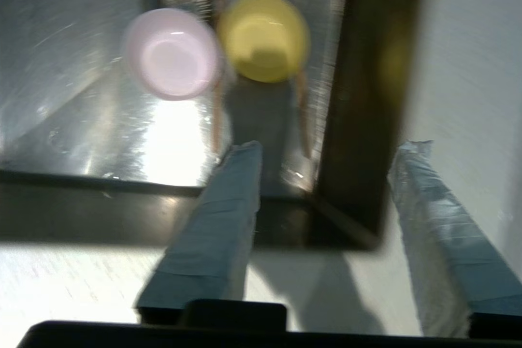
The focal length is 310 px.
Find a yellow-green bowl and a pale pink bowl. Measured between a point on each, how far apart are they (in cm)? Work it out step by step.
Yellow-green bowl: at (263, 40), depth ≈ 47.0 cm
Pale pink bowl: at (173, 53), depth ≈ 44.8 cm
Difference across the image ≈ 13.1 cm
Depth difference = 47.0 − 44.8 = 2.2 cm
Total distance = √(difference across the image² + depth difference²) = √(13.1² + 2.2²) = 13.3 cm
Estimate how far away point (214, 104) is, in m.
0.479
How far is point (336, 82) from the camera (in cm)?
49.8
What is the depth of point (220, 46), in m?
0.474
